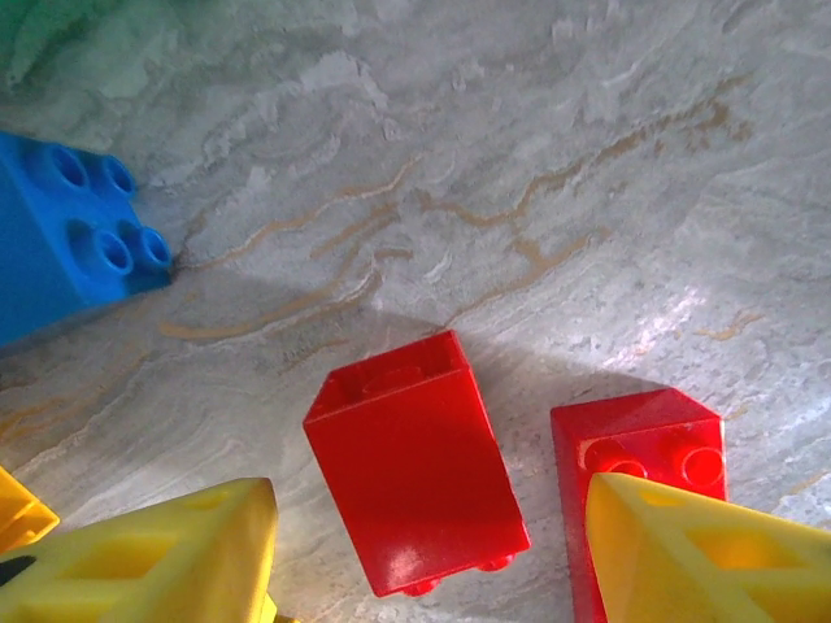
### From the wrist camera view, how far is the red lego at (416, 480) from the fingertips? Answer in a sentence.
The gap between the jaw tips and the red lego at (416, 480) is about 5 mm.

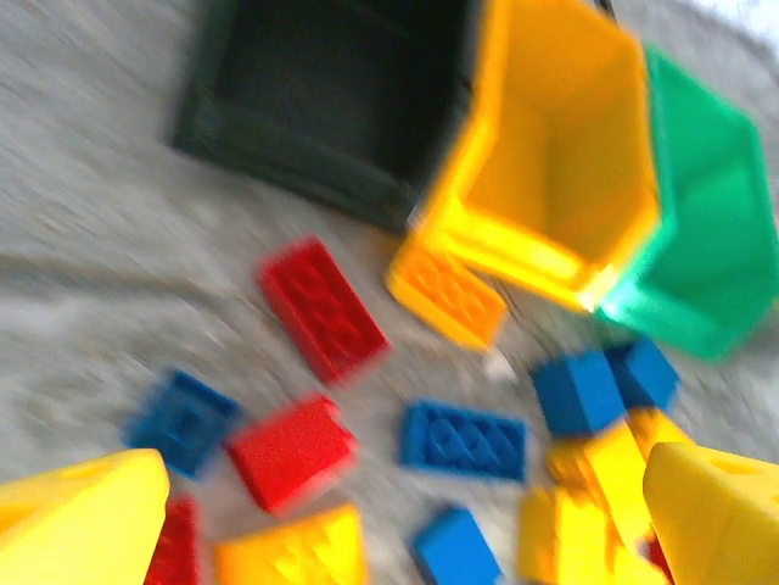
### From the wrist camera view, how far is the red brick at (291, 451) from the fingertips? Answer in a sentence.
The gap between the jaw tips and the red brick at (291, 451) is about 105 mm.

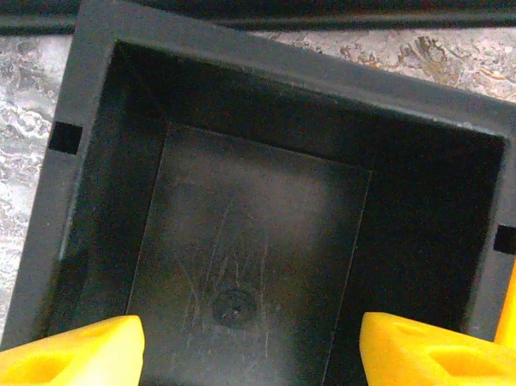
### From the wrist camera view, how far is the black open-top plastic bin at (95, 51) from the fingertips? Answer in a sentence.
The gap between the jaw tips and the black open-top plastic bin at (95, 51) is about 82 mm.

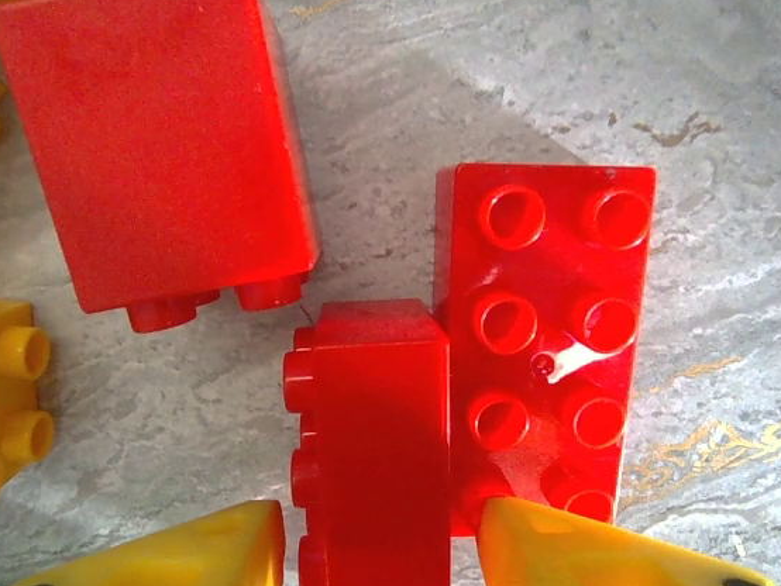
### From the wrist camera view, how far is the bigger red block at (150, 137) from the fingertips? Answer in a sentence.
The gap between the jaw tips and the bigger red block at (150, 137) is about 69 mm.

